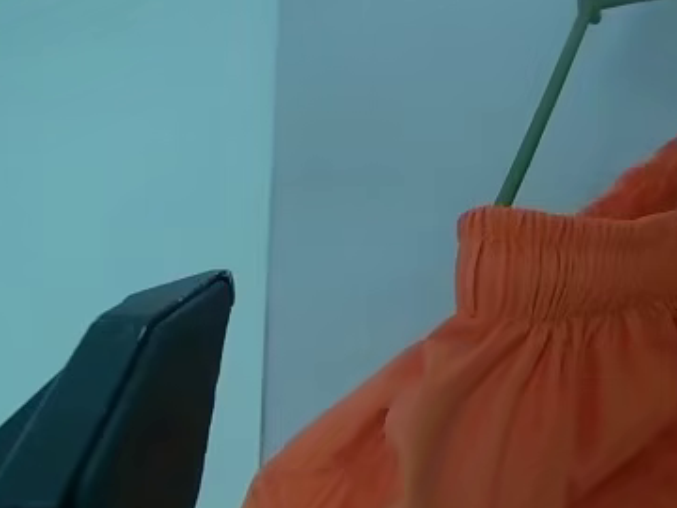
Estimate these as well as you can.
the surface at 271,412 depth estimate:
37.3 cm
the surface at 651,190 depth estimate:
28.3 cm
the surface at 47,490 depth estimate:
6.2 cm
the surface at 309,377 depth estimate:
37.3 cm
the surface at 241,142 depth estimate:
49.2 cm
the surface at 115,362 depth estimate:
7.4 cm
